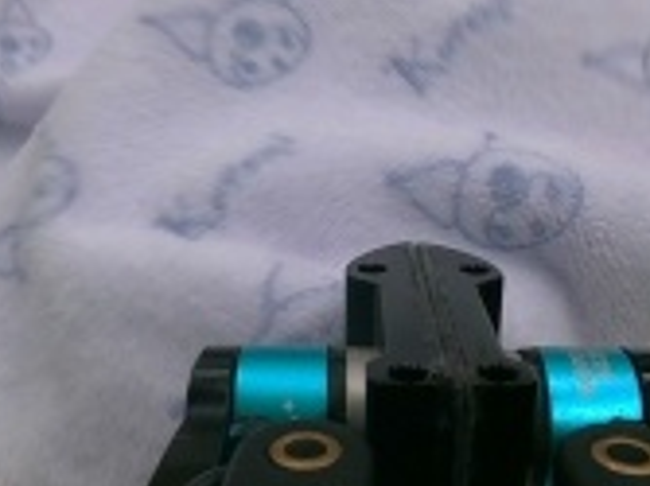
Query: Depth estimate for pixel <628, 231>, please. Say it as you would aloud.
Result: thirteen centimetres
Query: From where this photo was taken, how far away is pixel <461, 5>? Say it as you would aloud.
Result: sixteen centimetres
Query: How far back from the lens is pixel <379, 64>? Say it as you would aloud.
Result: fifteen centimetres
Query: camera to pixel <558, 258> distance pls
Say it as you would aloud.
Result: fourteen centimetres
